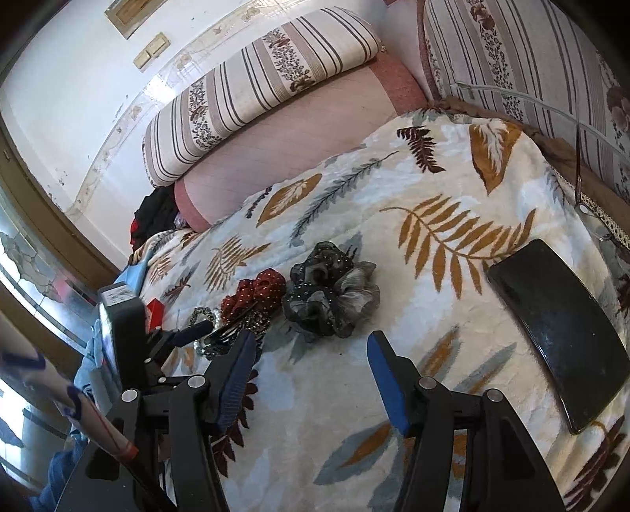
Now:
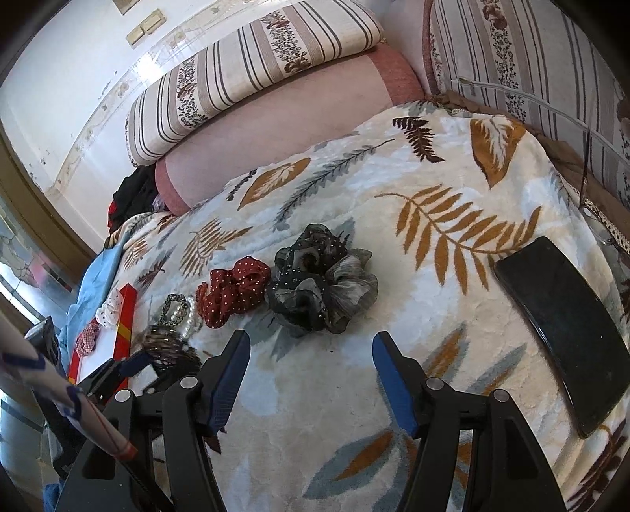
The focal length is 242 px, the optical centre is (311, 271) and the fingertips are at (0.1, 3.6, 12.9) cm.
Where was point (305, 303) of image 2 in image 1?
[316, 312]
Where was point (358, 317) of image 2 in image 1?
[363, 323]
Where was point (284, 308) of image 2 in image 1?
[298, 316]
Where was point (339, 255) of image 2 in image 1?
[345, 268]
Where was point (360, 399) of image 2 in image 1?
[364, 395]
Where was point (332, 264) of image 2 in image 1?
[339, 277]
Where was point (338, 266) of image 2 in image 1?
[344, 279]
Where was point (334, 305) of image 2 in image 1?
[341, 313]
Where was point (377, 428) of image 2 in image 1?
[379, 419]
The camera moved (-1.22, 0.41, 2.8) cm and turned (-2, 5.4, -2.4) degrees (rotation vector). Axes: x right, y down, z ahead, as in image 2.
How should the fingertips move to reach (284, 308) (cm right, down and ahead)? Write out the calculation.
In image 1: (298, 316)
Lens distortion: small
Corrected for the turn = (298, 316) rotated by (2, -5.4, 2.4) degrees = (273, 307)
Shift in x = 273 - 284 = -11 px
Pixels from centre = 273 - 311 = -38 px
Depth = (focal length * move right - pixels from centre * move ahead) / shift = (242 * (-1.22) - (-38) * 2.8) / (-11) = (-295.24 - (-106.4)) / (-11) = -188.84 / (-11) = 17.2 cm
Right of the camera = (x - centre x) * depth / focal length = (284 - 311) * 17.2 / 242 = -1.9 cm
Down from the camera = (y - centre y) * depth / focal length = (308 - 271) * 17.2 / 242 = 2.6 cm
From the fingertips = (right, down, depth) - fingertips = (-1.9, 2.6, 17.2) - (0.1, 3.6, 12.9) = (-2.0, -1.0, 4.3) cm
Would closing now pinch that exact spot? no
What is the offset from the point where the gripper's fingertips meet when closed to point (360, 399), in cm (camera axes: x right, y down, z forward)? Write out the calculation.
In image 1: (364, 395)
Lens distortion: large, but it mostly cancels out here
Corrected for the turn = (364, 395) rotated by (2, -5.4, 2.4) degrees = (335, 384)
Shift in x = 335 - 360 = -25 px
Pixels from centre = 335 - 311 = 24 px
Depth = (focal length * move right - pixels from centre * move ahead) / shift = (242 * (-1.22) - 24 * 2.8) / (-25) = (-295.24 - 67.2) / (-25) = -362.44 / (-25) = 14.5 cm
Right of the camera: about 3.3 cm
Down from the camera: about 8.7 cm
From the fingertips = (right, down, depth) - fingertips = (3.3, 8.7, 14.5) - (0.1, 3.6, 12.9) = (3.2, 5.1, 1.6) cm
Would closing now pinch that exact spot? no
